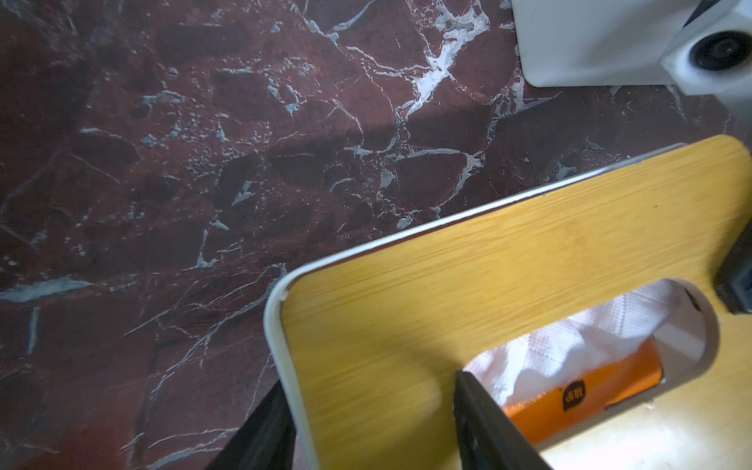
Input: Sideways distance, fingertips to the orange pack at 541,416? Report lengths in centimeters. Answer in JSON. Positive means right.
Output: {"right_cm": 7.0}
